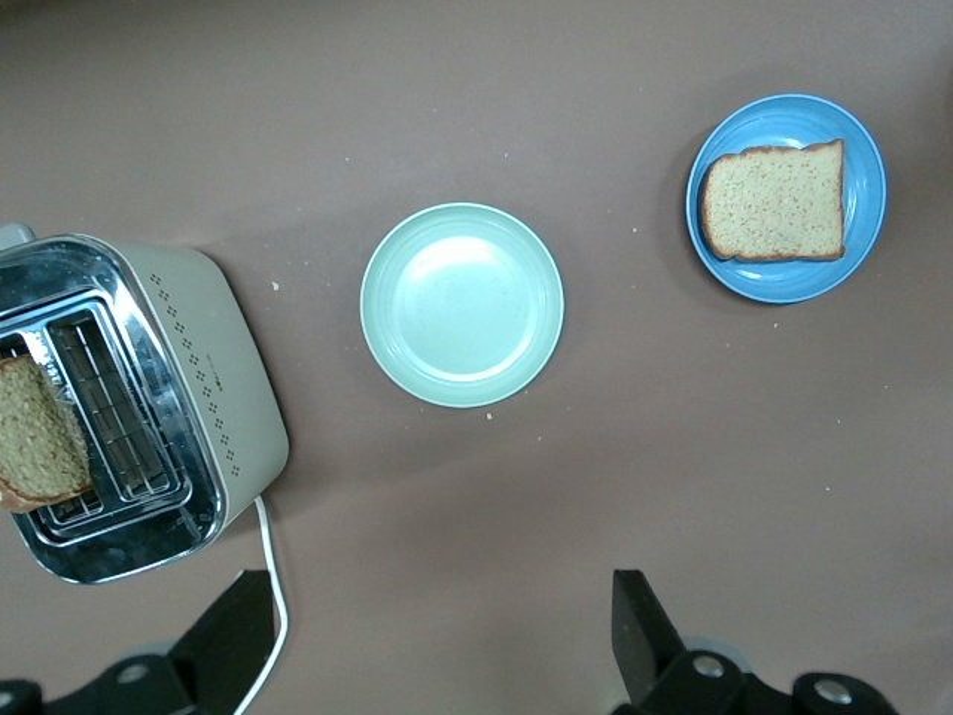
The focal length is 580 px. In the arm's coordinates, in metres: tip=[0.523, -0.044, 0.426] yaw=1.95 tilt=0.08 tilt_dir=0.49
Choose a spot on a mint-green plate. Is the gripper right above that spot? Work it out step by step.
Mint-green plate: pixel (462, 291)
Where the gripper would land: (467, 356)
Error right in the image ≈ -0.005 m
Error up in the image ≈ 0.066 m
Image right, in the arm's axes = (cos(yaw), sin(yaw)) = (cos(1.95), sin(1.95)) = (-0.370, 0.929)
Image up, in the arm's axes = (-sin(yaw), cos(yaw)) = (-0.929, -0.370)
Move = error right × image right + error up × image up = -0.005 × (-0.370, 0.929) + 0.066 × (-0.929, -0.370) = (-0.059, -0.029) m
Target = tip + move = (0.523, -0.044) + (-0.059, -0.029) = (0.464, -0.073) m
Length of the move = √((-0.059)² + (-0.029)²) = 0.066 m
Lined up (within 0.02 m)? 0.066 ≥ 0.02, so no
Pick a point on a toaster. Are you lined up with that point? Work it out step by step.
Toaster: pixel (137, 334)
Where the gripper would land: (467, 356)
Error right in the image ≈ -0.229 m
Error up in the image ≈ 0.047 m
Image right, in the arm's axes = (cos(yaw), sin(yaw)) = (cos(1.95), sin(1.95)) = (-0.370, 0.929)
Image up, in the arm's axes = (-sin(yaw), cos(yaw)) = (-0.929, -0.370)
Move = error right × image right + error up × image up = -0.229 × (-0.370, 0.929) + 0.047 × (-0.929, -0.370) = (0.041, -0.230) m
Target = tip + move = (0.523, -0.044) + (0.041, -0.230) = (0.564, -0.274) m
Length of the move = √(0.041² + (-0.230)²) = 0.234 m
Lined up (within 0.02 m)? 0.234 ≥ 0.02, so no
